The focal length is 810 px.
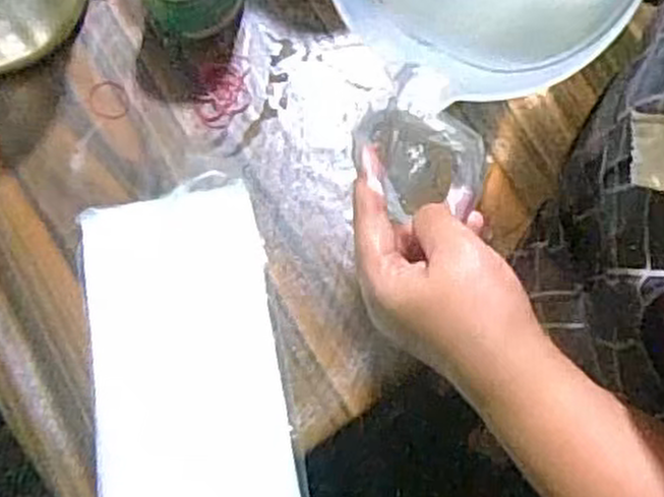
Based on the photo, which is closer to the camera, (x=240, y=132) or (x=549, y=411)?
(x=549, y=411)

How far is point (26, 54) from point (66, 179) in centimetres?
9.5

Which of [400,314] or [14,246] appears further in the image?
[14,246]

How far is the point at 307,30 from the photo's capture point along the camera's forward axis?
0.621 meters

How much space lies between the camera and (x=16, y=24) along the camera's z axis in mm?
564

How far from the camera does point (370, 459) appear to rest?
1.848 feet

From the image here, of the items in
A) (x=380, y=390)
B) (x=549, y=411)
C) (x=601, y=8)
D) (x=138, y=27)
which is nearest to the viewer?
(x=549, y=411)

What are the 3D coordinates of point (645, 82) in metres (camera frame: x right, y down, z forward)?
(0.133, -0.070, 0.334)

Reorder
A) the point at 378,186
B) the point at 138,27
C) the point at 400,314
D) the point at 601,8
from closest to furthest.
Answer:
the point at 400,314, the point at 378,186, the point at 601,8, the point at 138,27

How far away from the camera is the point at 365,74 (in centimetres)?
61.9

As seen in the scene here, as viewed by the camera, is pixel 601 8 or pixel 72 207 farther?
pixel 72 207

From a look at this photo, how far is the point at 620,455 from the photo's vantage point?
31.9 cm

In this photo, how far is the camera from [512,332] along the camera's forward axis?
34.1 cm

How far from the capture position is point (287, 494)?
555mm

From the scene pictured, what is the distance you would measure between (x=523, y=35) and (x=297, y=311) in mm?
248

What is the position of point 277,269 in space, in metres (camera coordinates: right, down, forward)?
(-0.039, 0.014, 0.583)

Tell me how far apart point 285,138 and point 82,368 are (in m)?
0.217

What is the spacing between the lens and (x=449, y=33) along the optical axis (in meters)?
0.428

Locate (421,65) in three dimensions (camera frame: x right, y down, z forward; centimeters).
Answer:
(4.6, -9.3, 40.5)

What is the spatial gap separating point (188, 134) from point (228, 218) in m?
0.072

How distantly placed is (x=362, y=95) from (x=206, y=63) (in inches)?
4.84

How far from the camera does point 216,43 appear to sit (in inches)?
24.56

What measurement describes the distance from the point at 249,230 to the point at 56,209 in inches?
5.61
